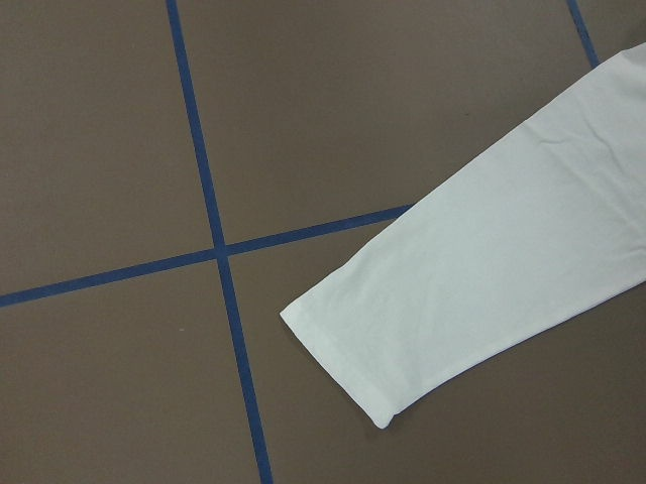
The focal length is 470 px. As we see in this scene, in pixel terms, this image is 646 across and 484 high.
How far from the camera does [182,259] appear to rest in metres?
0.417

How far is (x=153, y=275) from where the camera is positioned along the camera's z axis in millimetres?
413

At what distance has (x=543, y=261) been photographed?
42.6 centimetres

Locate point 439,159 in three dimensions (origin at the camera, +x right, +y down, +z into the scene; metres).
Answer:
(0.110, -0.080, 0.444)

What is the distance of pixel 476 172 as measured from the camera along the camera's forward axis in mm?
440

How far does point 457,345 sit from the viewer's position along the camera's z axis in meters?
0.409

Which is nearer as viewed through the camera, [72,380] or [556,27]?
[72,380]

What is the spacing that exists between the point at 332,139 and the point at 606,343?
30.7 centimetres

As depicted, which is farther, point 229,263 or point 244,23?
point 244,23

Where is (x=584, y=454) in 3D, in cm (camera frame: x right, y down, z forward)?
(22.2, 17.8, 39.6)

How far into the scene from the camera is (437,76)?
459mm

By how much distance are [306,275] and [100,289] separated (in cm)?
18.0

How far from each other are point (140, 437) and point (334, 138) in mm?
311

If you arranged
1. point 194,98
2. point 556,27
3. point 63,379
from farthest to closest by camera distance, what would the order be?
1. point 556,27
2. point 194,98
3. point 63,379

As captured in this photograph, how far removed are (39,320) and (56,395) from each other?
6.6 cm

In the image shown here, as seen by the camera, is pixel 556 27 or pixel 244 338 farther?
pixel 556 27

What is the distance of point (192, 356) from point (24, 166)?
0.233 m

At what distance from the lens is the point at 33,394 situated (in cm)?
39.0

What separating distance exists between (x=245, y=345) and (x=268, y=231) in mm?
102

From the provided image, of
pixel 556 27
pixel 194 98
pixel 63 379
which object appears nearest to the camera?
pixel 63 379

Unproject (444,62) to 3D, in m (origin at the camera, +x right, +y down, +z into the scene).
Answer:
(0.119, -0.180, 0.463)

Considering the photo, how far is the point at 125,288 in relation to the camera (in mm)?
410

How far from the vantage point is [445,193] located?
1.427ft
